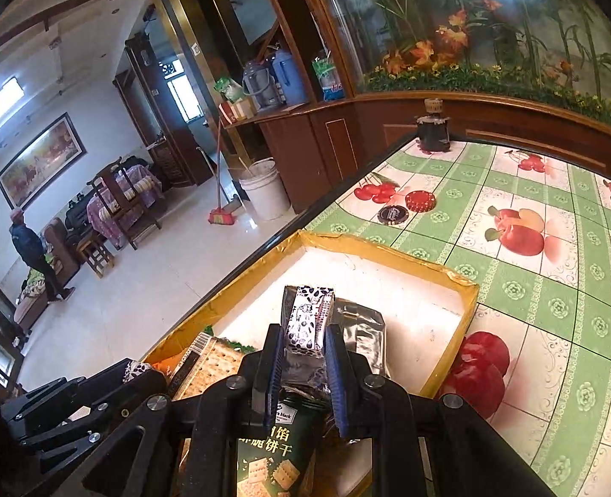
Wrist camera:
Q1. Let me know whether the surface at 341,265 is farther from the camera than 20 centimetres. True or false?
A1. True

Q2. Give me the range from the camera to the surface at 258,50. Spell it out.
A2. One hundred fifty-eight centimetres

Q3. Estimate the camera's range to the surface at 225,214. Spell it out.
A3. Two hundred ten centimetres

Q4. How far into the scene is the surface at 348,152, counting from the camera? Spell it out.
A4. One hundred thirty-three centimetres

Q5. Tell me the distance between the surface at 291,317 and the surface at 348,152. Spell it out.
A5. One hundred thirty-four centimetres

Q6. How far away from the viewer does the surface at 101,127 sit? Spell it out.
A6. Three hundred twenty-two centimetres

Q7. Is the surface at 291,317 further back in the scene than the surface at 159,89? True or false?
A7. False

